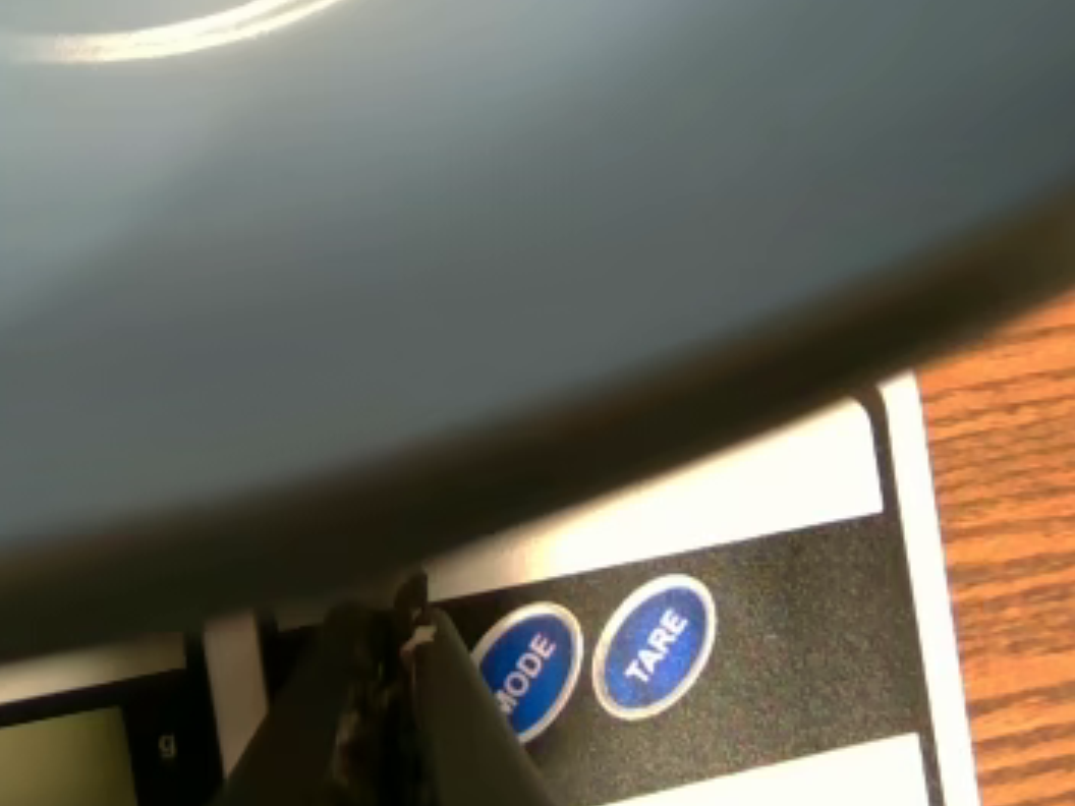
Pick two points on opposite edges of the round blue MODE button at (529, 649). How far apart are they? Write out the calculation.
True size ≈ 1.1 cm
Endpoints: (509, 614), (562, 707)
Size in pixels = sqrt((562 - 509)^2 + (707 - 614)^2) = 107 px
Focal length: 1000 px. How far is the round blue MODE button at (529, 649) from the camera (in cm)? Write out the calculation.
Depth = focal length * true size / size in pixels = 1000 * 1.1 / 107 = 10.3 cm
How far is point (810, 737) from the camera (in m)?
0.10
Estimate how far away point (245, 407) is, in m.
0.10
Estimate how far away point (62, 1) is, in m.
0.10
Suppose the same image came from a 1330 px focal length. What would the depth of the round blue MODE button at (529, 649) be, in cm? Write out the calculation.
Depth = focal length * true size / size in pixels = 1330 * 1.1 / 107 = 13.7 cm
